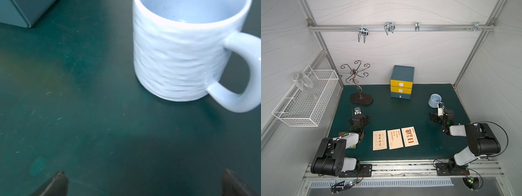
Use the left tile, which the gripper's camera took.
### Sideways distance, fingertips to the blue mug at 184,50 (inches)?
I'd say 1.3 in right.

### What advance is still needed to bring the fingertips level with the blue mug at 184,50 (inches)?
Estimated 2.3 in.

